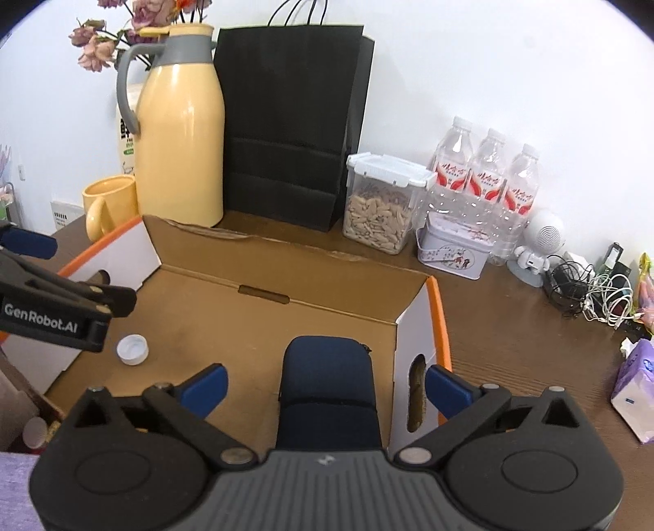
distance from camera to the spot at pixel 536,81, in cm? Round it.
Around 32 cm.
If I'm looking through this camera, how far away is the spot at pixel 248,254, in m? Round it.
The camera is 0.30 m from the spot at pixel 248,254.
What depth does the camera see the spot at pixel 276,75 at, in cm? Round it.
I'd say 36 cm.
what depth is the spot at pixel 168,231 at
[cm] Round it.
I'd say 30 cm.
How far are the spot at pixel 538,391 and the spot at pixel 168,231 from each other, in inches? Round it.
Straight line: 18 in.
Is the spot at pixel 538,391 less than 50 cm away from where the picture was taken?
yes
